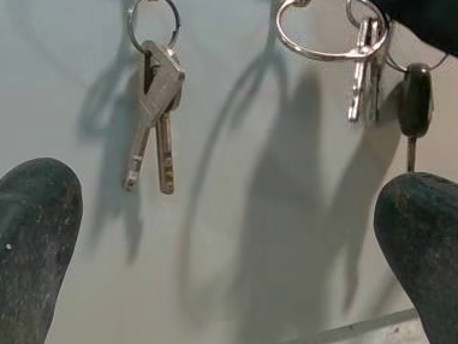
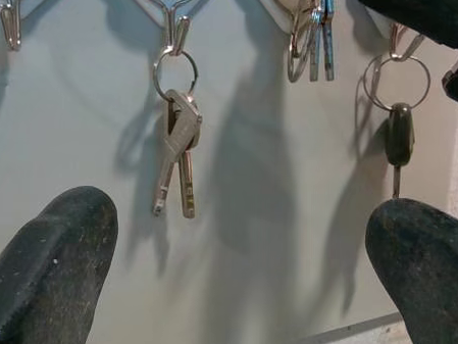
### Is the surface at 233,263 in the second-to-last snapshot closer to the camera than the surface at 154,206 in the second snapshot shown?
Nope.

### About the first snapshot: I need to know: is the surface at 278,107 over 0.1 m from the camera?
Yep.

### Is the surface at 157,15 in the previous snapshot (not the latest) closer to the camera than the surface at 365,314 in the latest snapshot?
Yep.

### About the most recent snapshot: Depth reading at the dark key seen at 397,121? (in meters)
Roughly 0.215 m.

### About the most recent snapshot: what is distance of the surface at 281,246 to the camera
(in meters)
Roughly 0.221 m.

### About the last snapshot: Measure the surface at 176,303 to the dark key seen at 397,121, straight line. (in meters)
Roughly 0.144 m.

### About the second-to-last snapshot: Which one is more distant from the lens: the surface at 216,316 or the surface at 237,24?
The surface at 216,316.

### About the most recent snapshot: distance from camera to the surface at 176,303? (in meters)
Roughly 0.202 m.

